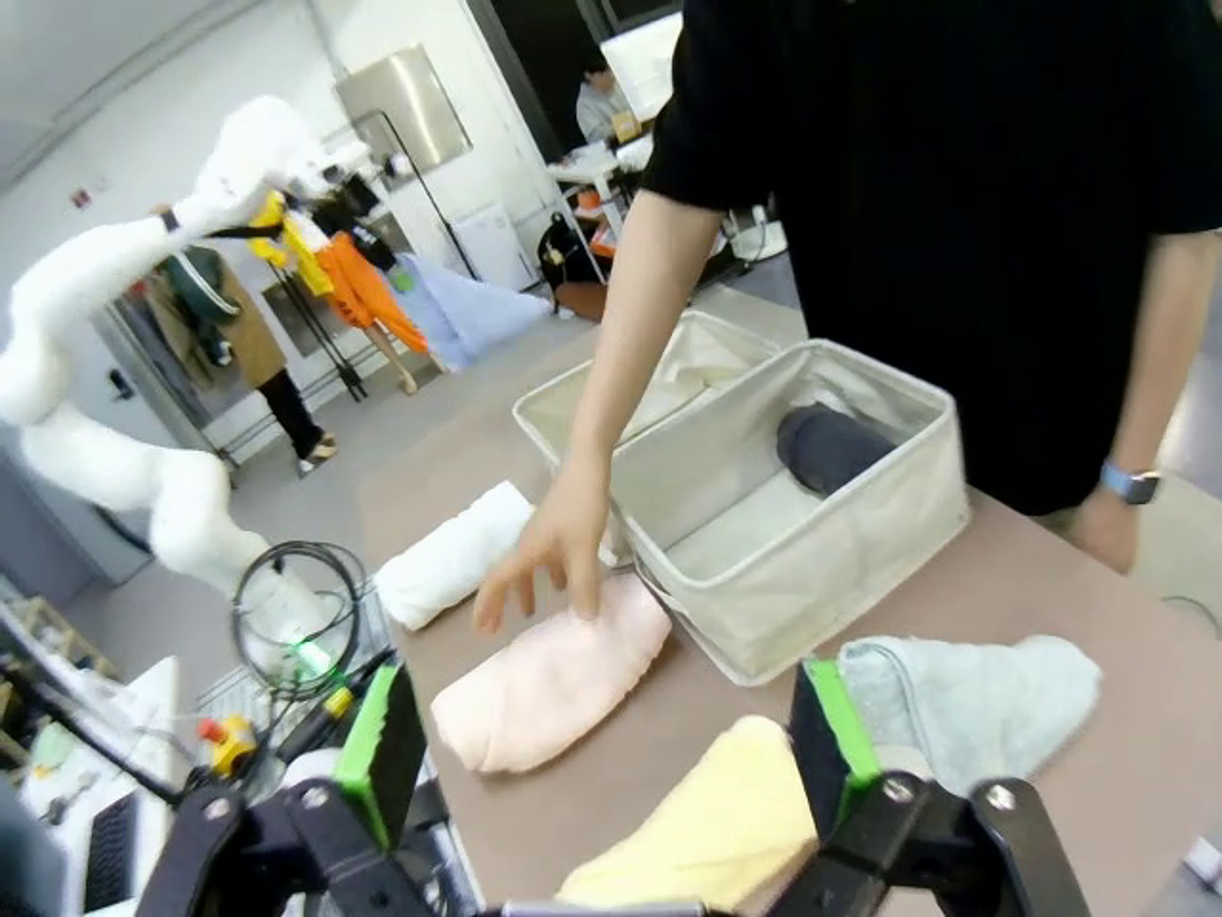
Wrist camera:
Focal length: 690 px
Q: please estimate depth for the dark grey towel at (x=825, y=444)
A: 65.7 cm
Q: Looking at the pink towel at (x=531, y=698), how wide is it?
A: 10.4 cm
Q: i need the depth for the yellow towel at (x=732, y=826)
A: 42.5 cm
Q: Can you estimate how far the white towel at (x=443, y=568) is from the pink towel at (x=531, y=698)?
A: 25.6 cm
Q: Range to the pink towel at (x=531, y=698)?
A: 58.1 cm
